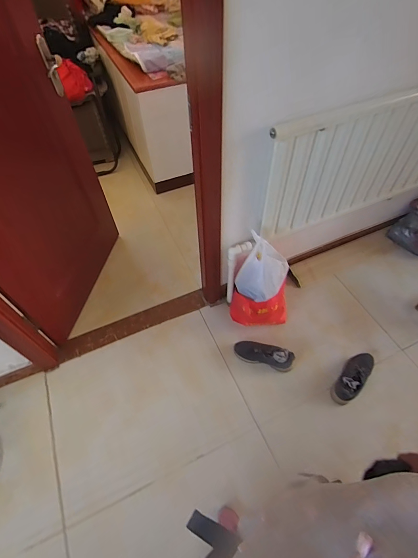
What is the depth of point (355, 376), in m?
1.291
